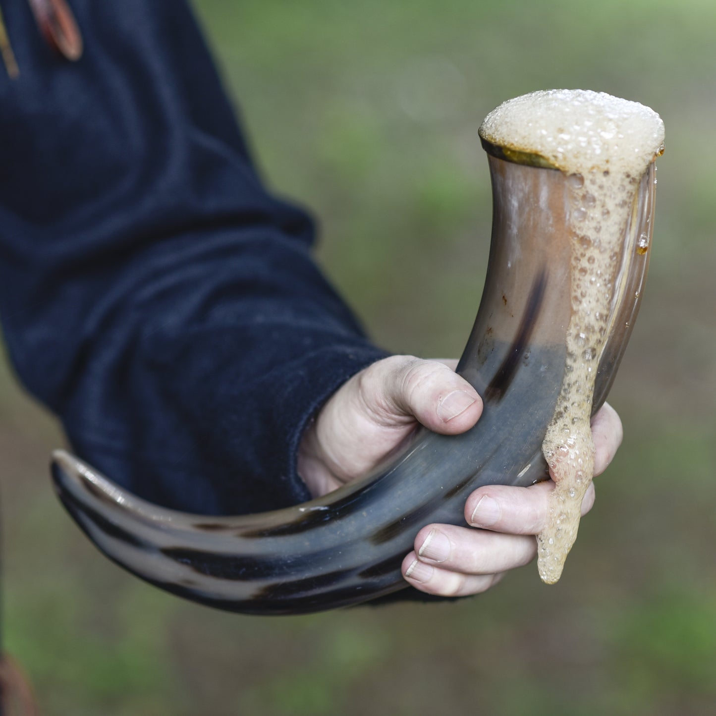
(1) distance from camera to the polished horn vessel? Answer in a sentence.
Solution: The scene depth at the polished horn vessel is 17.3 in.
